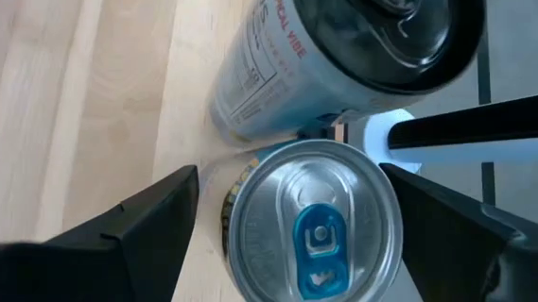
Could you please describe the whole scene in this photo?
Two drink cans are seen from above at the edge of a light wooden surface, one with a silver top and a blue pull tab and the other with a dark top. Black gripper fingers sit on either side of the silver-topped can. On the right, there is a grey tiled area below the wooden surface.
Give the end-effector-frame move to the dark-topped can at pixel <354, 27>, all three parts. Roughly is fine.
0 inches right, 2 inches up and 1 inch back
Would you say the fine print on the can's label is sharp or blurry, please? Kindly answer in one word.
Blurry
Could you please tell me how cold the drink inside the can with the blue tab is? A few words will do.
Sorry, the photo can't show that.
